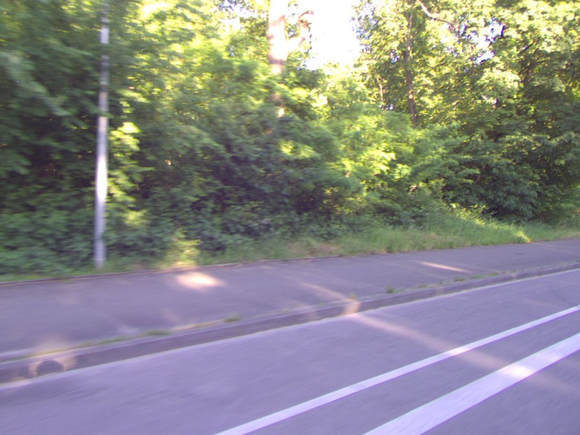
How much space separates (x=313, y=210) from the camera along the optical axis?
15434 millimetres

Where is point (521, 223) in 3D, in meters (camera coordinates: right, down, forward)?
(10.82, 0.23, 26.30)

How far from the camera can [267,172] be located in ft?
42.1

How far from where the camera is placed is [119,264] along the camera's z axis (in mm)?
9152

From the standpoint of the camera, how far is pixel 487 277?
11394 mm

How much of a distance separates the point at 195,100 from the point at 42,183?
13.9 feet

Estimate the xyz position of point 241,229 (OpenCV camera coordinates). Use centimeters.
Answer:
(-121, 28, 1242)

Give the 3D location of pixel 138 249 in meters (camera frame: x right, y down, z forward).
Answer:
(-3.10, 0.64, 10.11)

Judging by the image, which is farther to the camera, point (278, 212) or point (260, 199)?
point (278, 212)

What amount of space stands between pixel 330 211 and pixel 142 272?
840cm

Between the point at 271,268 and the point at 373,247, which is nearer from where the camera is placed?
the point at 271,268

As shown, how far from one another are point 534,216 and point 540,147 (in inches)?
247

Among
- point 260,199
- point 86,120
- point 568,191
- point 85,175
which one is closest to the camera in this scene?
point 86,120

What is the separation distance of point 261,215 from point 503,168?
16.3 m

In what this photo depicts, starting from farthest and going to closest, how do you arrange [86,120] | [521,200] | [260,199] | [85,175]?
[521,200] → [260,199] → [85,175] → [86,120]

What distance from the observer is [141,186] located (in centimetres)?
1248

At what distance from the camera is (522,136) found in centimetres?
2809

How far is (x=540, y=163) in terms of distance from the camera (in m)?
27.7

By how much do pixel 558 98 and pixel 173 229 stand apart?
22023 millimetres

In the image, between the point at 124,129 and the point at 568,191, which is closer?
the point at 124,129

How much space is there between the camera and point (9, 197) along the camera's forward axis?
28.4 feet

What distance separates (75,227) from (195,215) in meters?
3.11

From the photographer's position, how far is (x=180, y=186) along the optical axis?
11.9 meters
